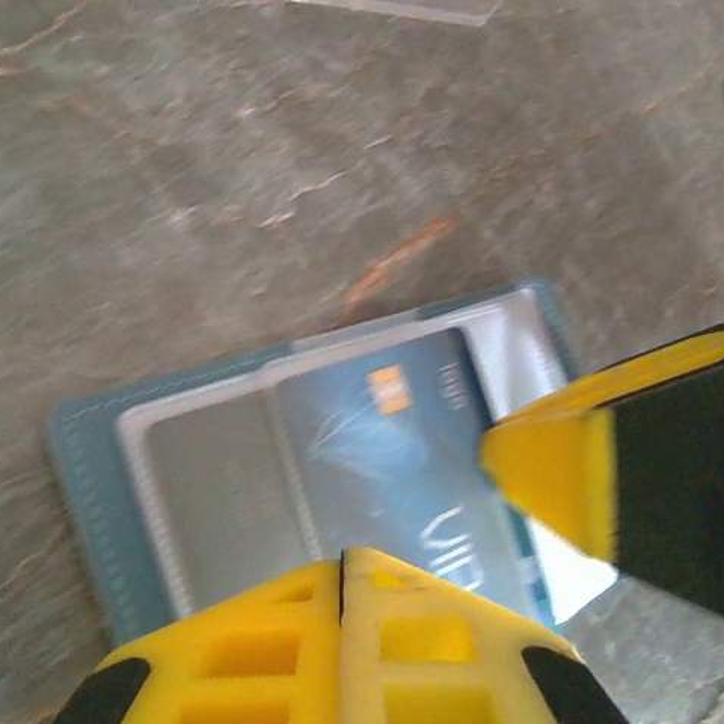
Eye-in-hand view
How far does the pale blue credit card near (x=383, y=426) lie from the point of view of this shot? (in centimeters) Roughly is fine. Digits only. Answer: 14
